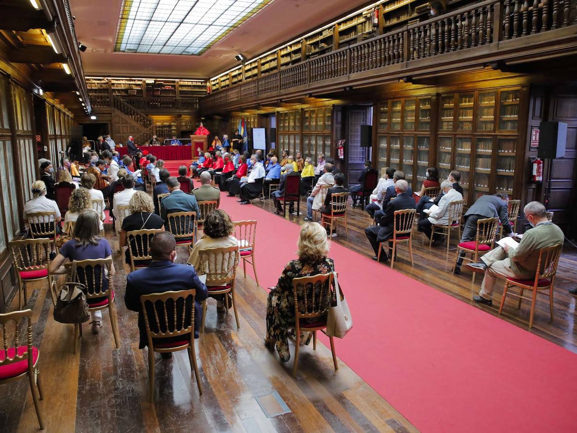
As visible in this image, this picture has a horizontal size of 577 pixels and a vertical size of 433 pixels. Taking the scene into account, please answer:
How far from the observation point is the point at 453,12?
6.69 meters

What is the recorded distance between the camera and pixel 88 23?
13.7 metres

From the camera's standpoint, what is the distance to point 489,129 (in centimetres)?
770

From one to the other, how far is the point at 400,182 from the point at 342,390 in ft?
11.4

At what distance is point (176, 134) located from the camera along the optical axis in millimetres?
23864

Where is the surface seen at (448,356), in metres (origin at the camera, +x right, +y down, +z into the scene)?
(1.34, 1.17, 3.77)

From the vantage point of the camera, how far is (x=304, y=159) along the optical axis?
45.6ft

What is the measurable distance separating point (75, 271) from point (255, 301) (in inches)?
79.9

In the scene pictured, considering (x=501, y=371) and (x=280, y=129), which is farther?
(x=280, y=129)

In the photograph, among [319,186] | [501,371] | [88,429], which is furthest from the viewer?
[319,186]

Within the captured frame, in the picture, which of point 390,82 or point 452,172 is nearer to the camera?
point 452,172

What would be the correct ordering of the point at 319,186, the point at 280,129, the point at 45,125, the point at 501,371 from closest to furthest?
the point at 501,371 → the point at 319,186 → the point at 45,125 → the point at 280,129

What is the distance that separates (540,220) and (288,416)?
3011mm

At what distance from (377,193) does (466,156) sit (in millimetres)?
1817

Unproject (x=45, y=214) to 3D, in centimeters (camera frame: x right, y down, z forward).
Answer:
(-297, -3, 546)

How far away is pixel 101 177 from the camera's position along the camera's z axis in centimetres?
951

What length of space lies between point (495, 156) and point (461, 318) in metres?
4.06

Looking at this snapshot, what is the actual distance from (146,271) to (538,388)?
2.94 meters

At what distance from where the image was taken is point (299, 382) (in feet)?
11.2

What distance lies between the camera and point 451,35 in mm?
6857

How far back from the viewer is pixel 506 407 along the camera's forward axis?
10.1 feet

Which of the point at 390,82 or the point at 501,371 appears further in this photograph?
the point at 390,82

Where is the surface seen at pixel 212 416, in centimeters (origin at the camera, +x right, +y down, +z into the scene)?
(-50, 132, 297)
